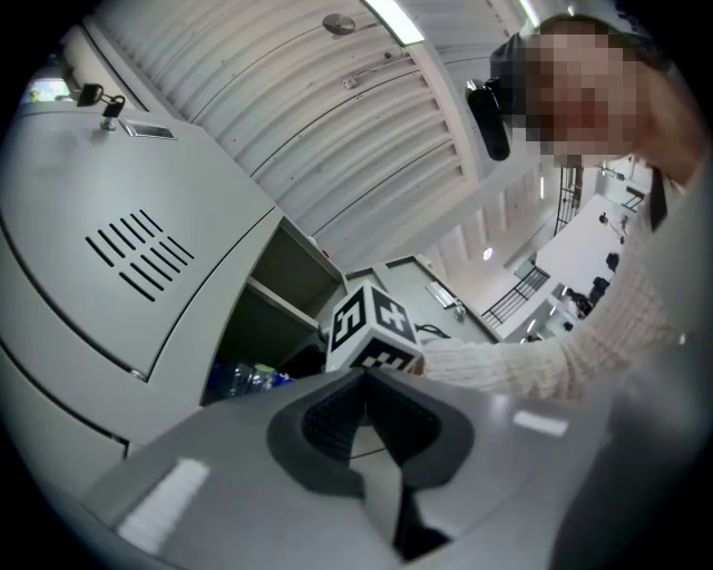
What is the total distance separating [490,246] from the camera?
398.8cm

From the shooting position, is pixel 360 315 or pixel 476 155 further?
pixel 476 155

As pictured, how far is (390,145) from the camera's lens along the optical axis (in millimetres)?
1164

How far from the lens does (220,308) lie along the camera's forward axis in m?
0.109

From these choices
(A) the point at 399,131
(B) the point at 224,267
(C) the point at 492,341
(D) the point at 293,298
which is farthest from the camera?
(A) the point at 399,131

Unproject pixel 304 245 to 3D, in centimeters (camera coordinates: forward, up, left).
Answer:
(45.4, 11.2, 15.5)

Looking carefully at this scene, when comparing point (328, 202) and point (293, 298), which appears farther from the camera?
point (328, 202)

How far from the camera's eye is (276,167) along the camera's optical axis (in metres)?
1.079

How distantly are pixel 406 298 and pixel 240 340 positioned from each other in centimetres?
38.2

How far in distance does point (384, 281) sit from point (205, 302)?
419 millimetres

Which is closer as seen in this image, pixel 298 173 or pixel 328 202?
pixel 298 173

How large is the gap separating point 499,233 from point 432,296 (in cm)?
523.6

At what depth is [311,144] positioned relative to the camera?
104.0cm

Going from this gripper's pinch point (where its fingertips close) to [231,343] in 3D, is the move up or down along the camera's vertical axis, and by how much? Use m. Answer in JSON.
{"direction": "down", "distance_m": 0.061}

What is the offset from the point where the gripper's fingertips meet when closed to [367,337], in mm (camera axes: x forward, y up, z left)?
(10, 14, 2)

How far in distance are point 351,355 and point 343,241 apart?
1565mm

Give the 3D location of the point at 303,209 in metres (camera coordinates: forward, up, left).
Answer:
(1.346, 0.655, 0.486)

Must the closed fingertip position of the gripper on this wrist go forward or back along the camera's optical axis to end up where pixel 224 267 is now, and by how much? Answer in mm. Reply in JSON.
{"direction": "forward", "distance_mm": 25}

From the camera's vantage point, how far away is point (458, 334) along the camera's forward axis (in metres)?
0.311

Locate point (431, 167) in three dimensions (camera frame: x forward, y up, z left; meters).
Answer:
(1.348, 1.134, -0.694)

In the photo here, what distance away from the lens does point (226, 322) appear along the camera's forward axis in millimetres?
109

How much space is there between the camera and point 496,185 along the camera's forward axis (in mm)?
1332

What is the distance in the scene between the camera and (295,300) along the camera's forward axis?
520 millimetres

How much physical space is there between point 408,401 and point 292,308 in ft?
0.870

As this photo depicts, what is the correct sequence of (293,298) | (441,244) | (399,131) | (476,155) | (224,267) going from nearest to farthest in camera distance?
1. (224,267)
2. (293,298)
3. (399,131)
4. (476,155)
5. (441,244)

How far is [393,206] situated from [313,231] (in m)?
0.798

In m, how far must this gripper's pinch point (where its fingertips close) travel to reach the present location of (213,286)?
0.139
